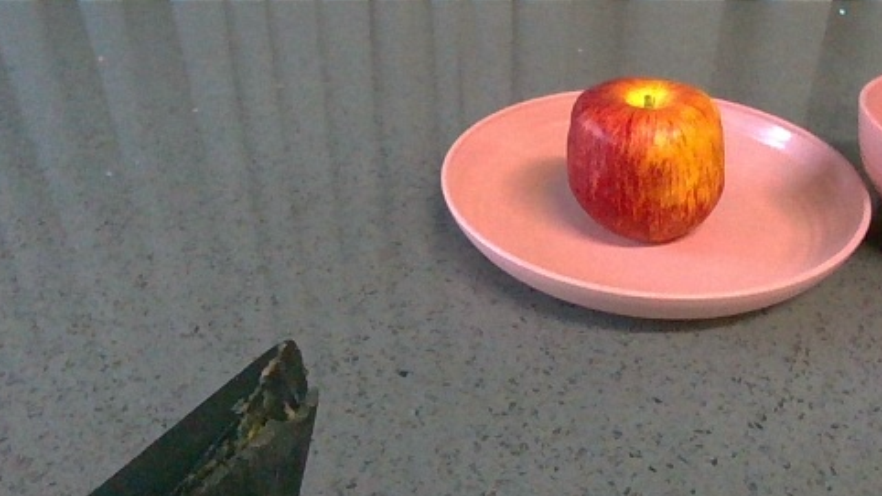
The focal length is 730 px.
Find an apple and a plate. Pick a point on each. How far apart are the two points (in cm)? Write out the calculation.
Apple: pixel (646, 141), depth ≈ 29.8 cm
Plate: pixel (793, 215), depth ≈ 35.1 cm
Difference in the image plane ≈ 8.5 cm
Depth difference = 35.1 − 29.8 = 5.3 cm
Straight-line distance = √(difference in the image plane² + depth difference²) = √(8.5² + 5.3²) = 10.0 cm
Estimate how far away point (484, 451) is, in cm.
23.7
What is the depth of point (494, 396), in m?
0.259
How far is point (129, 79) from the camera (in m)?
0.537
